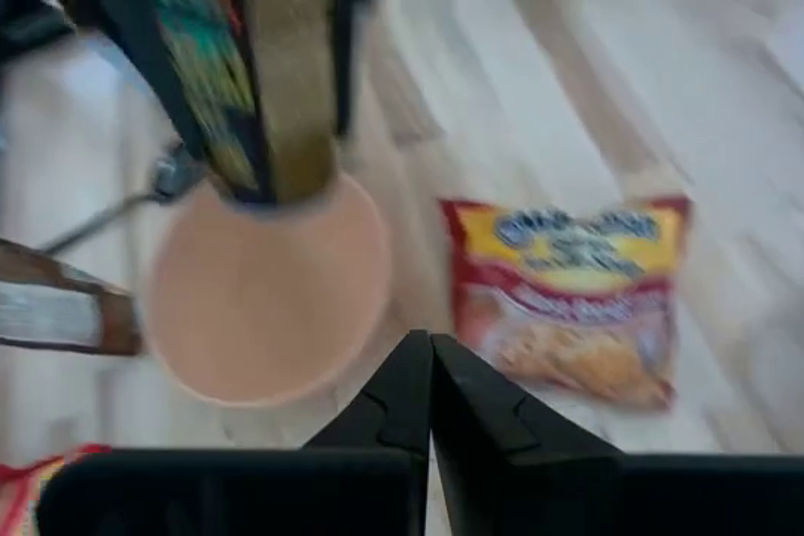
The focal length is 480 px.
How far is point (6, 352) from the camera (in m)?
0.385
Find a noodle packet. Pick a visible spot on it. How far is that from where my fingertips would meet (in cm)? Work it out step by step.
Where the fingertips would meet: at (432, 352), depth ≈ 10.9 cm
Noodle packet: at (562, 280), depth ≈ 24.8 cm
Forward = object depth - fingertip depth = 24.8 - 10.9 = 13.9 cm
Right of the fingertips ≈ 8.0 cm
Down from the fingertips ≈ -1.3 cm
Straight-line distance = √(forward² + right² + down²) = √(13.9² + 8.0² + (-1.3)²) = 16.1 cm
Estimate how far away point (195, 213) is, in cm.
30.3
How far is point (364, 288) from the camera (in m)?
0.317
